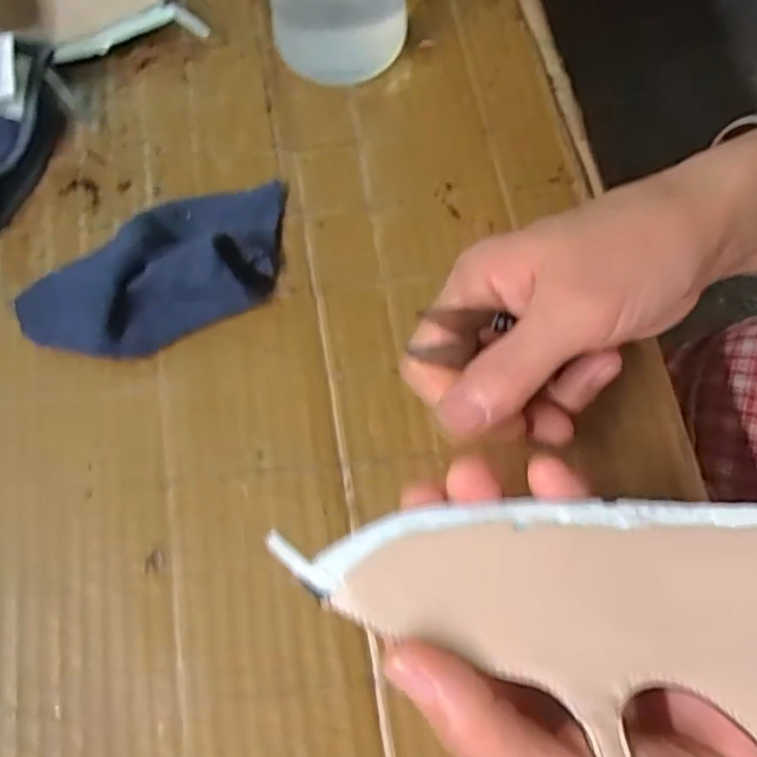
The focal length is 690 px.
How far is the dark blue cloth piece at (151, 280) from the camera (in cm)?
29.4
